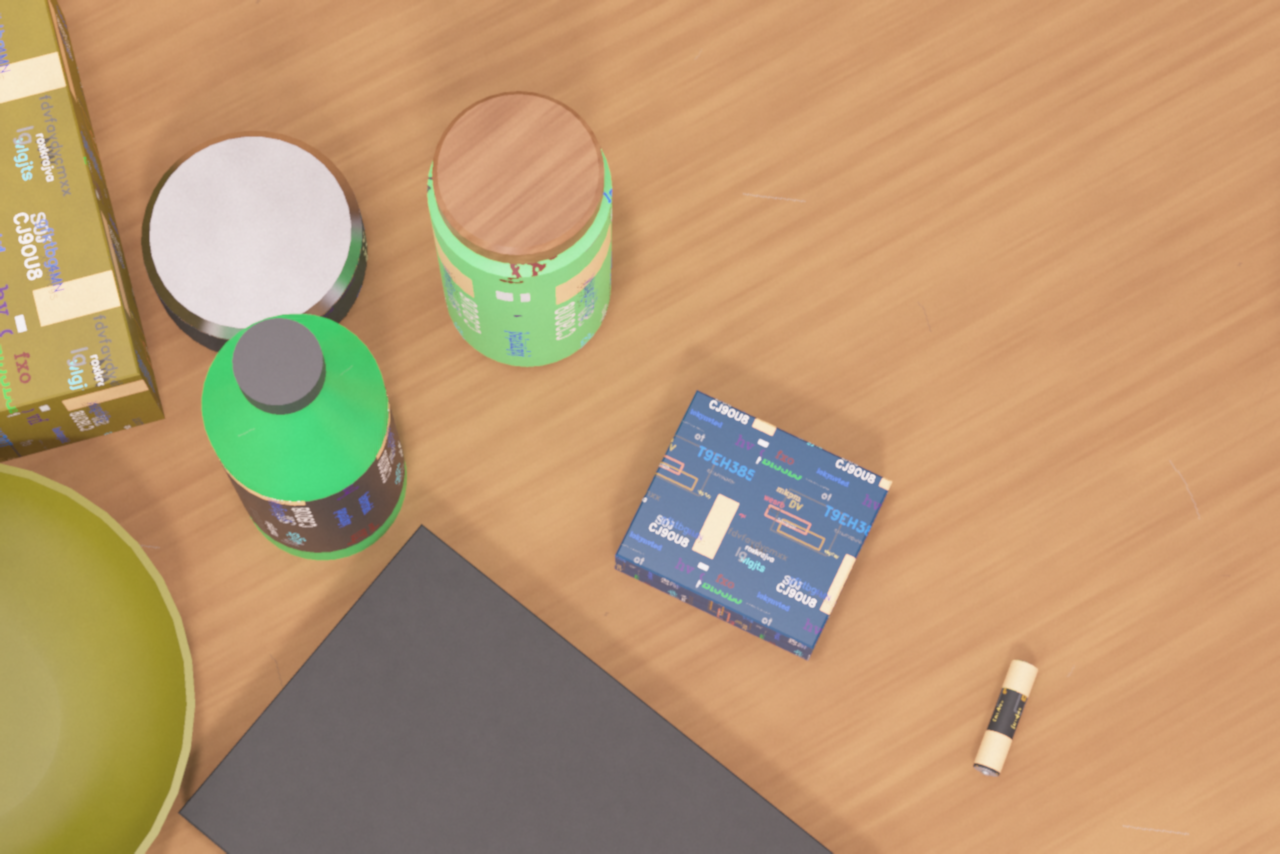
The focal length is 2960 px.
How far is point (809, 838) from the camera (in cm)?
109.0
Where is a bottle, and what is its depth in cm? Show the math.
Pixel: (306, 435)
Opposite edges: (225, 471), (389, 403)
Apparent size = √((389 − 225)² + (471 − 403)²) = 178 px
Actual size ≈ 6.1 cm
Depth = focal length × actual size ÷ apparent size = 2960 × 6.1 ÷ 178 = 101.4 cm
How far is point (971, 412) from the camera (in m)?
1.156
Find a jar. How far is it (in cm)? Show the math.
Pixel: (522, 227)
Opposite edges: (433, 229), (611, 229)
Apparent size = 611 − 433 = 178 px
Actual size ≈ 6.3 cm
Depth = focal length × actual size ÷ apparent size = 2960 × 6.3 ÷ 178 = 104.8 cm
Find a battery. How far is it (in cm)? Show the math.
Pixel: (1005, 718)
Opposite edges: (984, 775), (1026, 662)
Apparent size = √((1026 − 984)² + (775 − 662)²) = 121 px
Actual size ≈ 4.6 cm
Depth = focal length × actual size ÷ apparent size = 2960 × 4.6 ÷ 121 = 112.5 cm
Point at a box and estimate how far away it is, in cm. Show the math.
Pixel: (751, 525)
Opposite edges: (653, 478), (850, 571)
Apparent size = √((850 − 653)² + (571 − 478)²) = 218 px
Actual size ≈ 8.2 cm
Depth = focal length × actual size ÷ apparent size = 2960 × 8.2 ÷ 218 = 111.3 cm
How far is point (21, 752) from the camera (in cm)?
111.4
